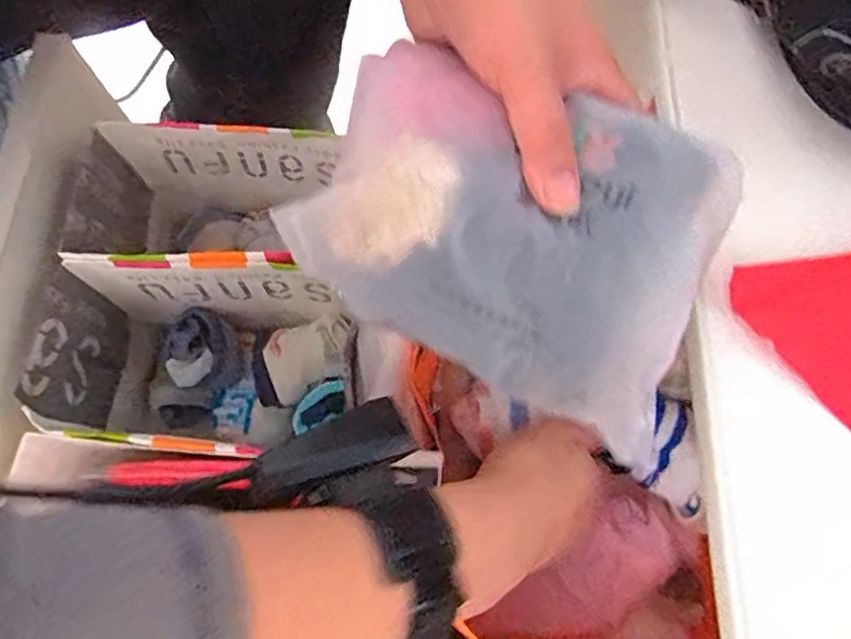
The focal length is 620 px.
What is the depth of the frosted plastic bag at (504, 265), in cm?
24.9
